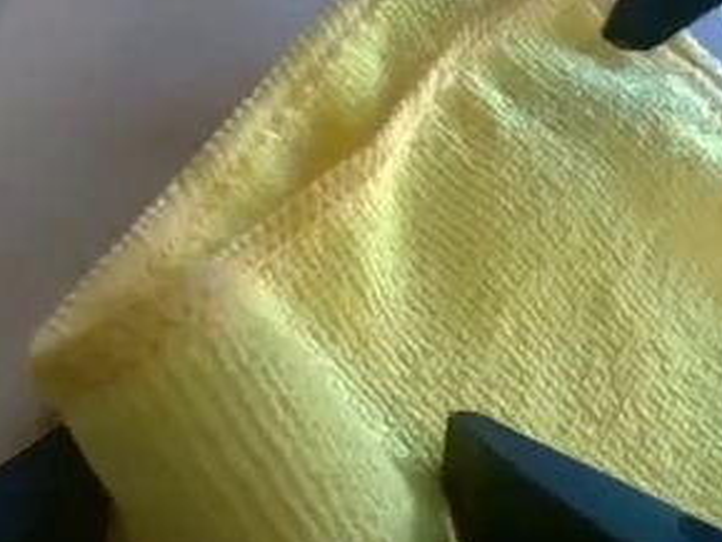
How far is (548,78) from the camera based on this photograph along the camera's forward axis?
0.157m

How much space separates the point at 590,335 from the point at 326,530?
66 millimetres

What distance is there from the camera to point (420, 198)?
5.29 inches

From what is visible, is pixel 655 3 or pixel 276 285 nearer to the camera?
pixel 276 285

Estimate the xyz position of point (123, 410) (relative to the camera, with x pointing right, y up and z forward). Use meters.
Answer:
(-0.027, -0.016, 0.088)

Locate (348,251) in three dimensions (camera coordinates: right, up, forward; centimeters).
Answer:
(-0.2, 0.3, 12.1)

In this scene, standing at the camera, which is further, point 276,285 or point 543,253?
point 543,253

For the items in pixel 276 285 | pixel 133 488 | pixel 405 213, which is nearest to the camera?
pixel 133 488

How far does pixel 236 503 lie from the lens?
89mm

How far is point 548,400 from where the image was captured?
0.433 feet

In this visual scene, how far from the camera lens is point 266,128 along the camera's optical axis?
4.69 inches

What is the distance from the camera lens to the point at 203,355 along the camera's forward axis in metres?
0.090

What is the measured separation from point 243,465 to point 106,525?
2.1 cm

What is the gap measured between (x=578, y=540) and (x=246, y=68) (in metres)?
0.095

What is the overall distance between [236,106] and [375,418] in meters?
0.058

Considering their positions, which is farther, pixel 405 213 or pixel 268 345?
pixel 405 213

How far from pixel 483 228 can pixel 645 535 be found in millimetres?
70

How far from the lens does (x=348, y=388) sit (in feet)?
0.372

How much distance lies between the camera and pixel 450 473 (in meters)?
0.107

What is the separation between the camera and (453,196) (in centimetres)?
13.8

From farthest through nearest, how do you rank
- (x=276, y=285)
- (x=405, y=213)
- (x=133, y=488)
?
1. (x=405, y=213)
2. (x=276, y=285)
3. (x=133, y=488)

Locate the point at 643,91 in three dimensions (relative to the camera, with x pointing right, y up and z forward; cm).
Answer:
(5.2, 3.4, 16.6)
